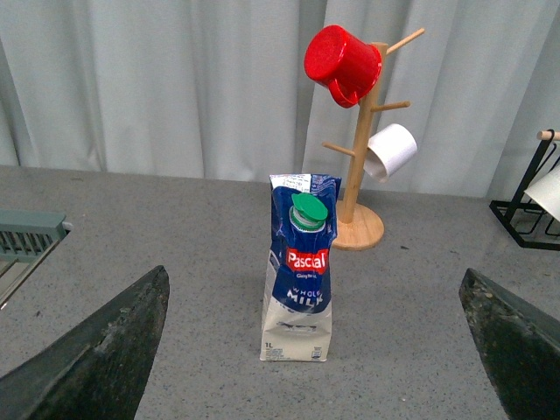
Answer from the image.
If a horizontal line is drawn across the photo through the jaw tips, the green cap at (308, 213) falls above it.
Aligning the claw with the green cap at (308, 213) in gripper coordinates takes 13 mm right and 76 mm down.
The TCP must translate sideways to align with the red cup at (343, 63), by 62 mm right.
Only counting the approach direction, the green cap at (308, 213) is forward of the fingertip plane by 170 mm.
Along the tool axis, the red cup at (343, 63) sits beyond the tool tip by 345 mm.
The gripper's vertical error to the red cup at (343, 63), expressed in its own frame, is 19 mm up.
